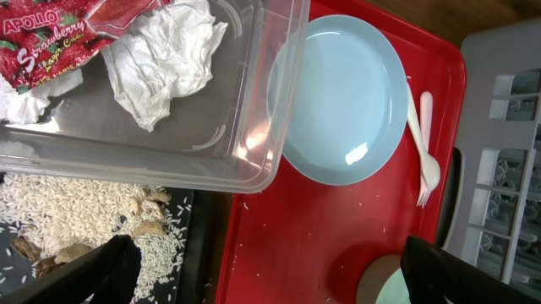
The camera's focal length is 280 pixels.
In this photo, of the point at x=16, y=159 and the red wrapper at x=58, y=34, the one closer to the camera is the point at x=16, y=159.
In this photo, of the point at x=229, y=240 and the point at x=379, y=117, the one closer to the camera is the point at x=229, y=240.
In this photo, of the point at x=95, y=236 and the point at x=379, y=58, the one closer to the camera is the point at x=95, y=236.
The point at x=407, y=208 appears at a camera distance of thirty-eight centimetres.
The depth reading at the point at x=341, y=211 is thirty-four centimetres.
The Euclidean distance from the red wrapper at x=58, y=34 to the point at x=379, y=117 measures thirty-three centimetres.
